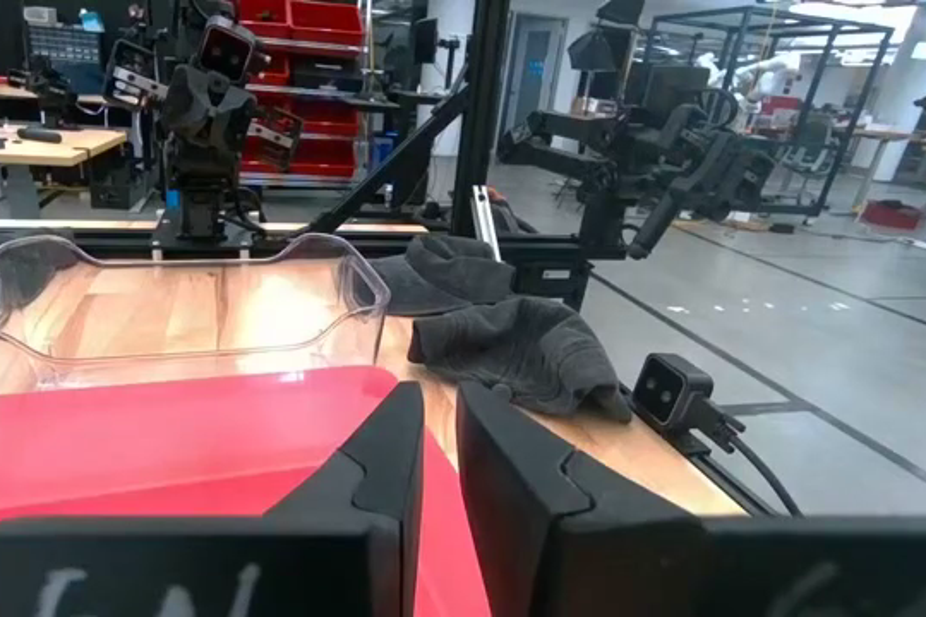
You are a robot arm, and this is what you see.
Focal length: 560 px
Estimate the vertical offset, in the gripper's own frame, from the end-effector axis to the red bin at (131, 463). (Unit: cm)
Down 12.8 centimeters.
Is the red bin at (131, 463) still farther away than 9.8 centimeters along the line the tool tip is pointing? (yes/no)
Yes.
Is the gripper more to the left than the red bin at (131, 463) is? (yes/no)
No.
